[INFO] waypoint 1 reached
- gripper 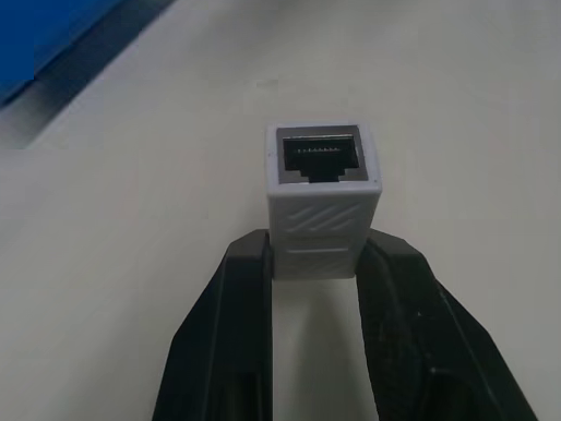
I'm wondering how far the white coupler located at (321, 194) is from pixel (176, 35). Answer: 14.3 cm or so.
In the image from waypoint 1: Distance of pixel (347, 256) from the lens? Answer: About 9.3 cm.
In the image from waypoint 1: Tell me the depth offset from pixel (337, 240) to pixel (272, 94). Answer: By about 8.1 cm.
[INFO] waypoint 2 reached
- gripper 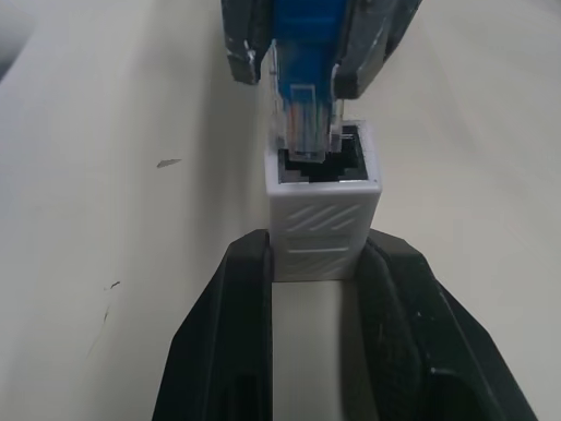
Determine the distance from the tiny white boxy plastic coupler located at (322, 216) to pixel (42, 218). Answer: 7.8 cm or so.
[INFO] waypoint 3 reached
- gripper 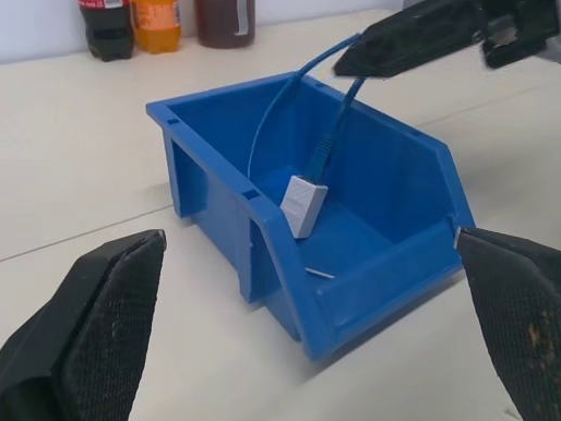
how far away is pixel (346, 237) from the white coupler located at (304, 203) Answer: Looks like 3.8 cm.
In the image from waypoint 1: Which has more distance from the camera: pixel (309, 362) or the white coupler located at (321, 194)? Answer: It's pixel (309, 362).
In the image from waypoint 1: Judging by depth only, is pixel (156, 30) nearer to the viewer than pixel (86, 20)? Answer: No.
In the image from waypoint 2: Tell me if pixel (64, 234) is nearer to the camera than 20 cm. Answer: Yes.
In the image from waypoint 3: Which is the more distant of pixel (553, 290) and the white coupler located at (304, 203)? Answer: The white coupler located at (304, 203), by depth.
